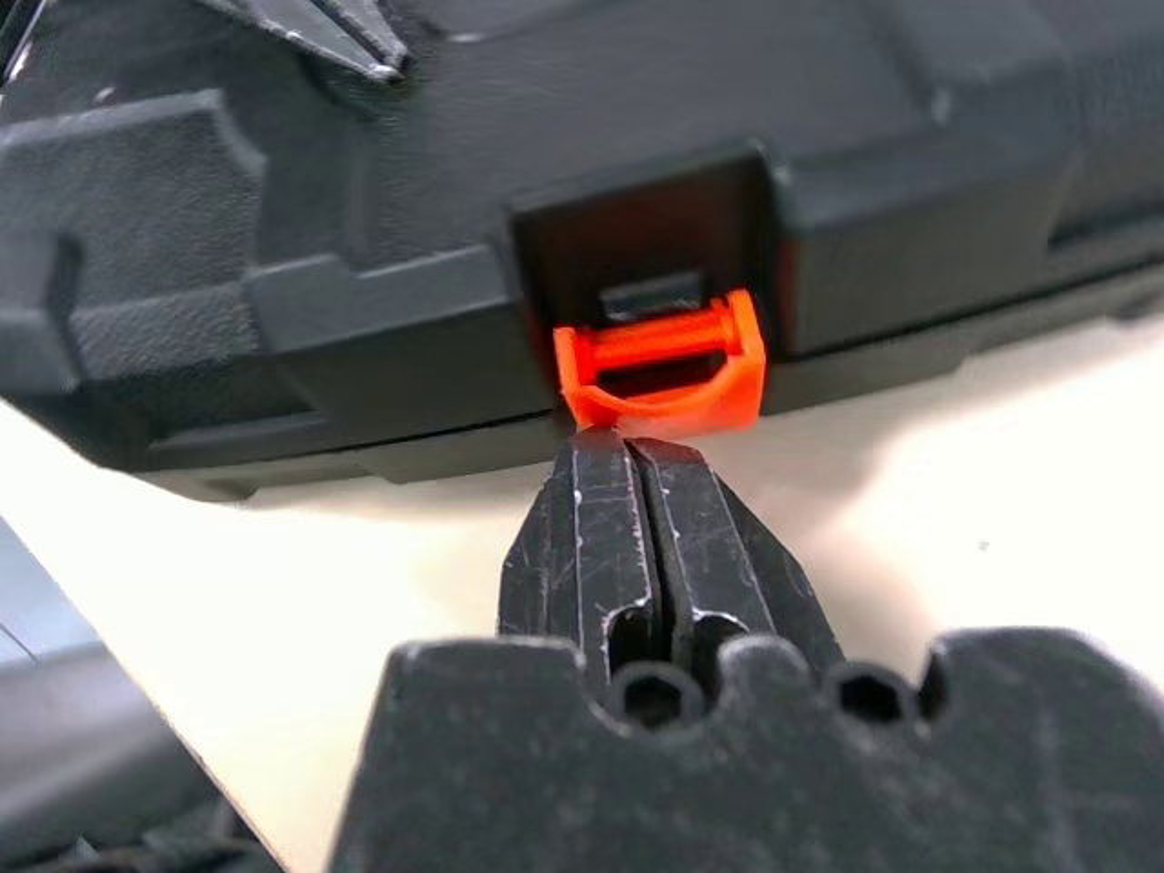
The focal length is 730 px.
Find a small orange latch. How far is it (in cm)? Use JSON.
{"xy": [724, 328], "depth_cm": 9.7}
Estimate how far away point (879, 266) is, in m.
0.095
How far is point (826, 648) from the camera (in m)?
0.061
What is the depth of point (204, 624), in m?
0.148
